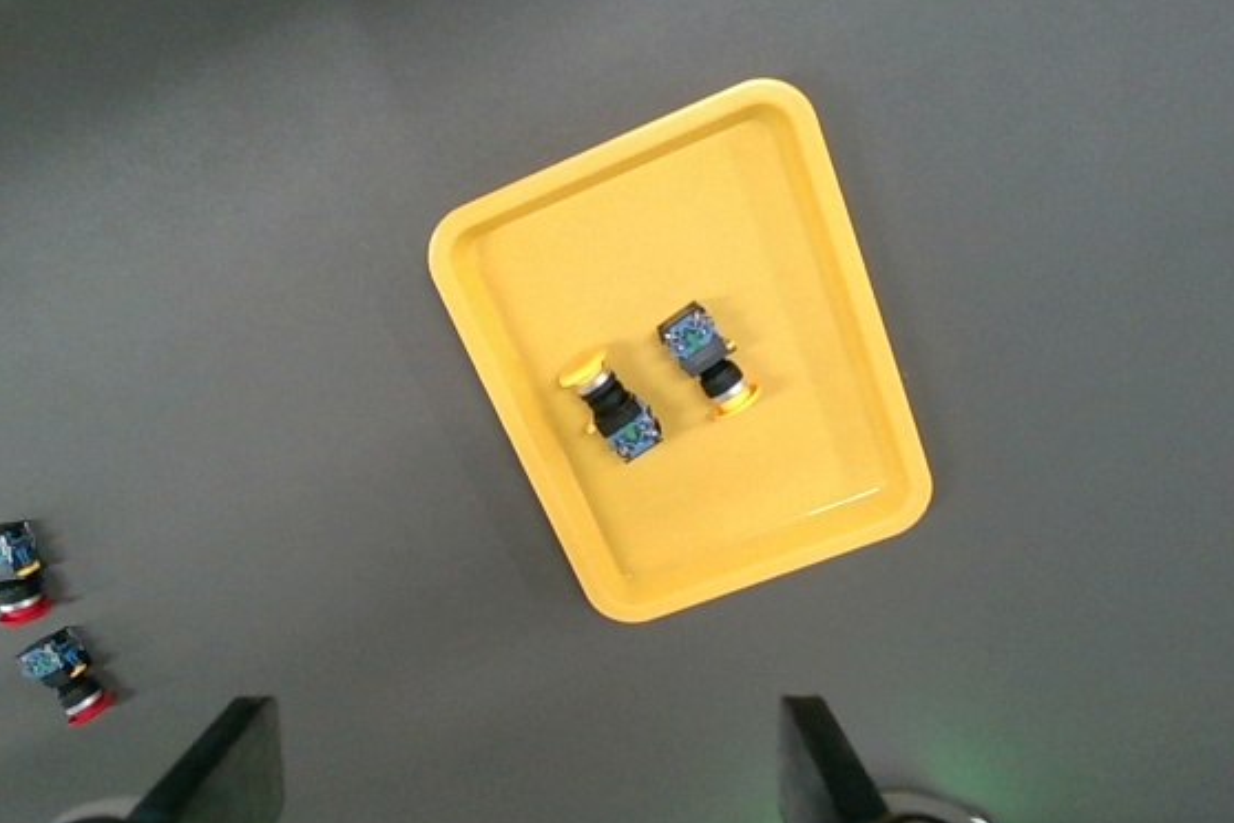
1. is the yellow tray over 40 cm wide
No
2. How far back from the lens is the yellow tray?
57.5 cm
